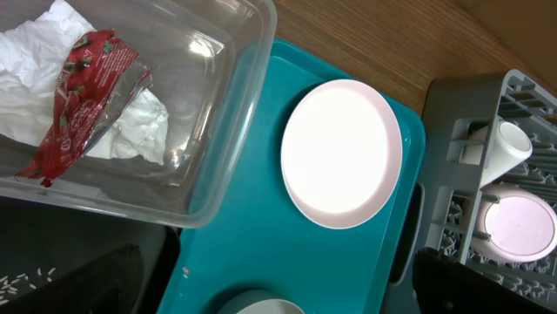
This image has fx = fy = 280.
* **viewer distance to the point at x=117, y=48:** 8.8 inches
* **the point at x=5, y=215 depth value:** 9.5 inches
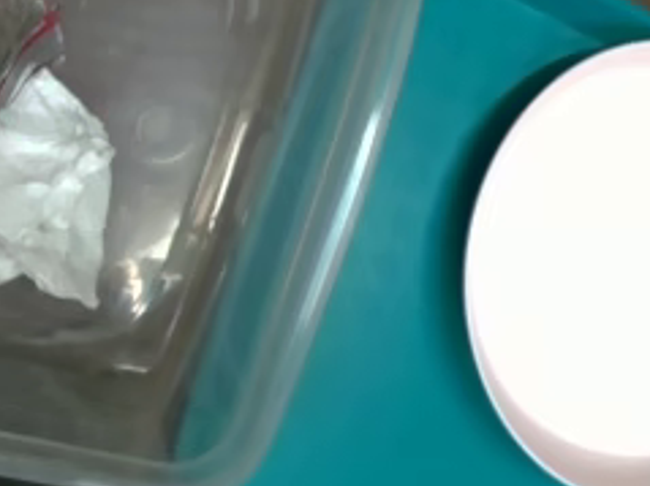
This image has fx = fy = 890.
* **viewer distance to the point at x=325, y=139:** 8.9 inches
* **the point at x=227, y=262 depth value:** 12.1 inches
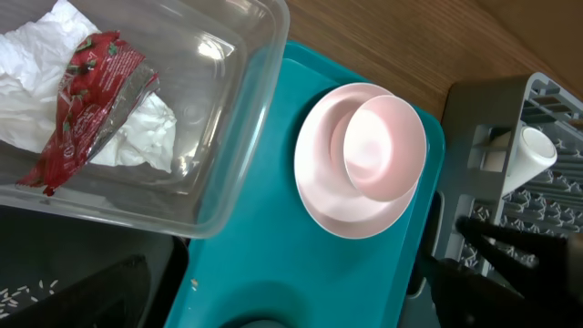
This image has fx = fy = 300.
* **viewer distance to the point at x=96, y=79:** 8.1 inches
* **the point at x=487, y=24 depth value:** 18.4 inches
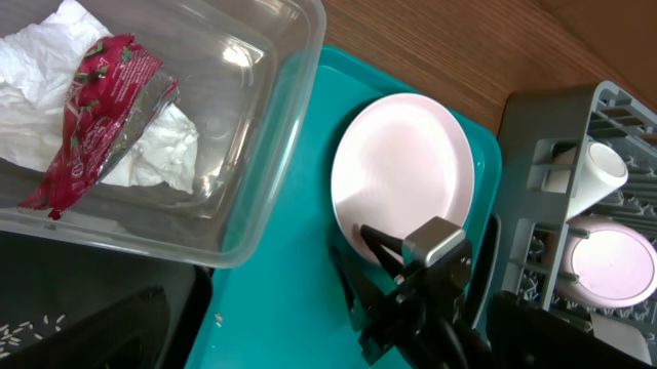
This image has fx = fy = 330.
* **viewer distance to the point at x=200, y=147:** 11.4 inches
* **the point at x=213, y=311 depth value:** 11.7 inches
